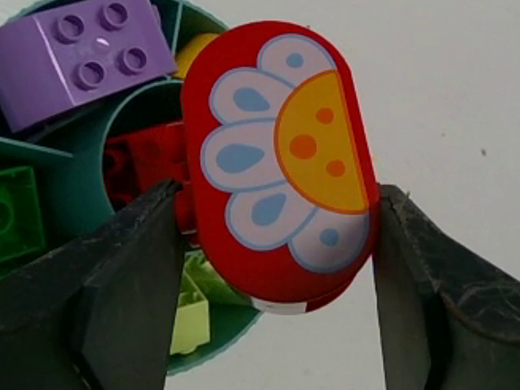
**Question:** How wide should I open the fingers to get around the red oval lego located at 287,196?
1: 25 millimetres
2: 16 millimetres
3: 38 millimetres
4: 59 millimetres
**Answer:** 3

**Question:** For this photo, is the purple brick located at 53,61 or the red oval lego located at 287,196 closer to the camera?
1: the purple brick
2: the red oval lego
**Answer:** 2

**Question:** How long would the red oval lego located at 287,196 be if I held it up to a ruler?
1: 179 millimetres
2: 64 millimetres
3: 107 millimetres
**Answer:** 2

